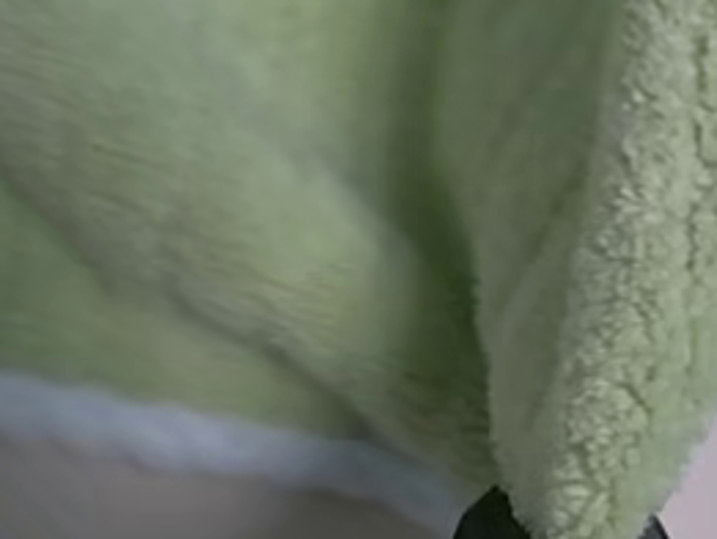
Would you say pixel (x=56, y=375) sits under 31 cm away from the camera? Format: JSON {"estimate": true}
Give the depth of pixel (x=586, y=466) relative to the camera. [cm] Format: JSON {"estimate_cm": 9.1}
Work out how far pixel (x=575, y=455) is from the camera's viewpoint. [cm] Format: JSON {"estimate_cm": 9.1}
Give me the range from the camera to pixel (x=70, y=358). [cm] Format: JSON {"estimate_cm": 15.2}
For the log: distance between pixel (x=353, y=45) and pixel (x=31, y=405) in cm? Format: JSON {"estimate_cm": 6.5}
